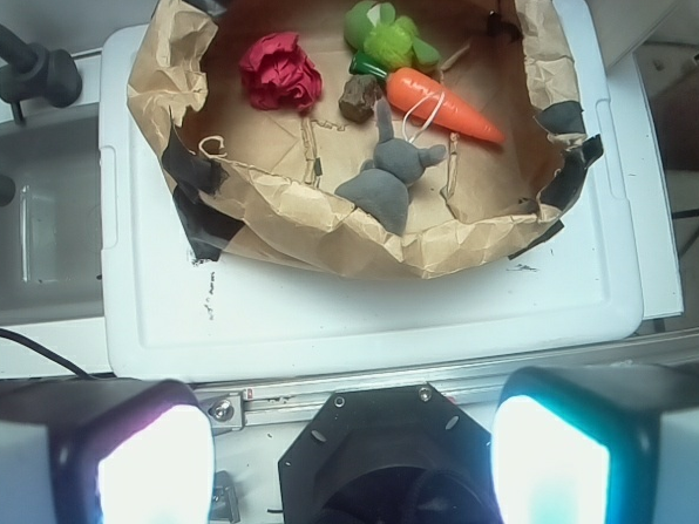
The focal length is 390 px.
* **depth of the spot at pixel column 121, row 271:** 29 cm
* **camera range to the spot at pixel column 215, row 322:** 28 cm
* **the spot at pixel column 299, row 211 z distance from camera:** 17 cm
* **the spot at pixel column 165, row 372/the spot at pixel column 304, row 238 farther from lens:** The spot at pixel column 165, row 372
